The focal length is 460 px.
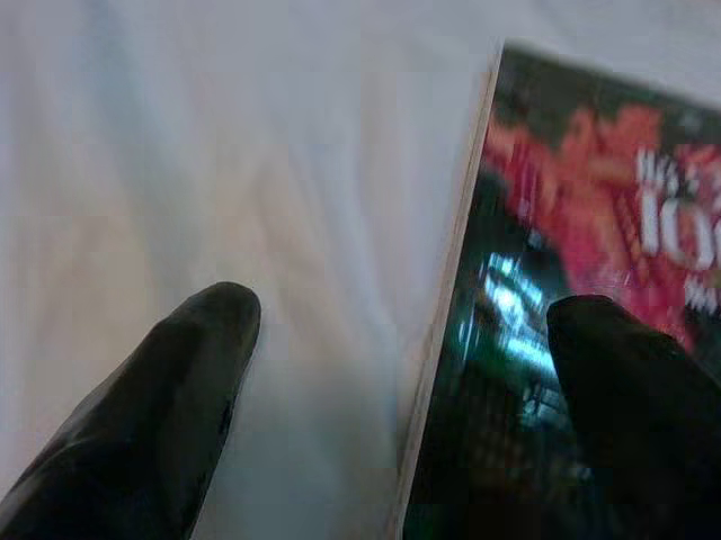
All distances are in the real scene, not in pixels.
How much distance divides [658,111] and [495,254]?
111 millimetres

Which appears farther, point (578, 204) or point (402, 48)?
point (402, 48)

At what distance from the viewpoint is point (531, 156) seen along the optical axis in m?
0.155

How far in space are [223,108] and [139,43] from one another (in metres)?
0.048

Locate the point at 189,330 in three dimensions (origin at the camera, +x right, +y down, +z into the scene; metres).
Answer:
(-0.028, 0.010, 0.074)

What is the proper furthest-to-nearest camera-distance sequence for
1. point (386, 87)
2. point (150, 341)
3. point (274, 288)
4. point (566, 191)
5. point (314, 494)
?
point (386, 87) → point (566, 191) → point (274, 288) → point (314, 494) → point (150, 341)

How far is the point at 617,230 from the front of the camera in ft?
0.468

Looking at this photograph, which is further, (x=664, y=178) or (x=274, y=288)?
(x=664, y=178)

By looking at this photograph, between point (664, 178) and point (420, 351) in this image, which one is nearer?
point (420, 351)

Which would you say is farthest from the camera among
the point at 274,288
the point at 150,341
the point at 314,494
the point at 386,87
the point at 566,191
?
the point at 386,87

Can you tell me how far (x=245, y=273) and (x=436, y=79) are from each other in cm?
11.9

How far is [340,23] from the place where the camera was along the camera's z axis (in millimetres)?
198

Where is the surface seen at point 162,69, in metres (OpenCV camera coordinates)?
(-0.073, -0.074, 0.166)

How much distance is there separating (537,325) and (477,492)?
1.80 inches

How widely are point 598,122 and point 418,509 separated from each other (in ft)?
0.496

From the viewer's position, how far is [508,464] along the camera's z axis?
9.9cm

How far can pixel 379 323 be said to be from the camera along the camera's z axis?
122mm

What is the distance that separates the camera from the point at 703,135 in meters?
0.177

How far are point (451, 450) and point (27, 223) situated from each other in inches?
4.88

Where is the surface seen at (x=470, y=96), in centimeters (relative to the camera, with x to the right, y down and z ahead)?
(4.3, -7.0, 18.4)

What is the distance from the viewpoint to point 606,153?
161 millimetres

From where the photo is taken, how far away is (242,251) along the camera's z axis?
12.8cm

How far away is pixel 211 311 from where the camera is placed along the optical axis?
84 mm
